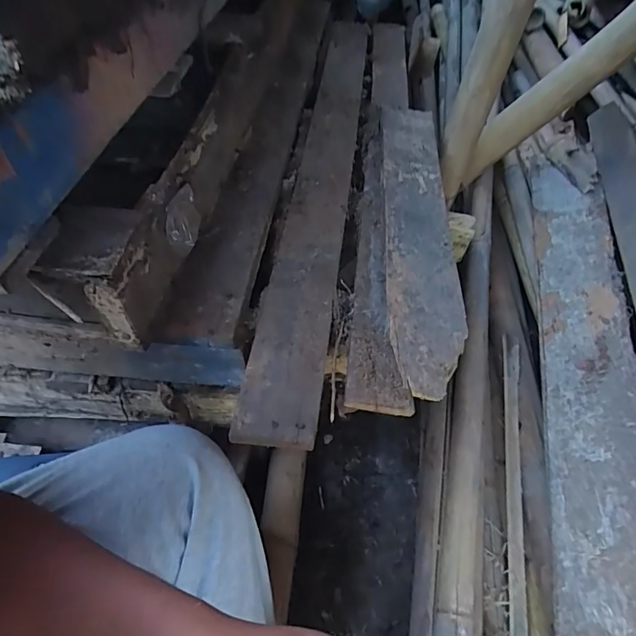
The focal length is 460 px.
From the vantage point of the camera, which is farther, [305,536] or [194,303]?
[305,536]

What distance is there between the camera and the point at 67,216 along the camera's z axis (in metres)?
0.40

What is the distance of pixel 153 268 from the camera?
438mm

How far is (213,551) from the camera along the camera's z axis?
1.324 feet

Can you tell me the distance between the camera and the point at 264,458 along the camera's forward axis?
789 mm

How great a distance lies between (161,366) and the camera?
533 millimetres

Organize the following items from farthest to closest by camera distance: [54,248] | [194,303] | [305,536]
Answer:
[305,536], [194,303], [54,248]

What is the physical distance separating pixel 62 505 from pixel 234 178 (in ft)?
1.39

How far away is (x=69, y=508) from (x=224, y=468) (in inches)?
5.32

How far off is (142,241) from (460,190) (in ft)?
2.21

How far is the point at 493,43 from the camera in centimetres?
66.8

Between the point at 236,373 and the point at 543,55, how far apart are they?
4.290 ft

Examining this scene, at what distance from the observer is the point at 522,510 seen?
2.118ft

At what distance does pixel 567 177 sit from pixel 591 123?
0.12 meters

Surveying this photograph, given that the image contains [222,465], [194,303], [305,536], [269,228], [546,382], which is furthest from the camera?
[305,536]

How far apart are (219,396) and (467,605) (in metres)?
0.37

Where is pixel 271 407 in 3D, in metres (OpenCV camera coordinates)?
(-0.044, 0.085, 0.432)

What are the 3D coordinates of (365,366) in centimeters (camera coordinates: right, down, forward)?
(4.8, 5.0, 46.4)

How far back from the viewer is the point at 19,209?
1.126 ft

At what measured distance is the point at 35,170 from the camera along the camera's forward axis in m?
0.35

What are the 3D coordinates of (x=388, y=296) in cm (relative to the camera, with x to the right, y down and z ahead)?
(8.0, -2.4, 51.3)

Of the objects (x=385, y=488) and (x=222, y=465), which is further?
(x=385, y=488)

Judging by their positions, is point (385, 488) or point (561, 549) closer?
point (561, 549)
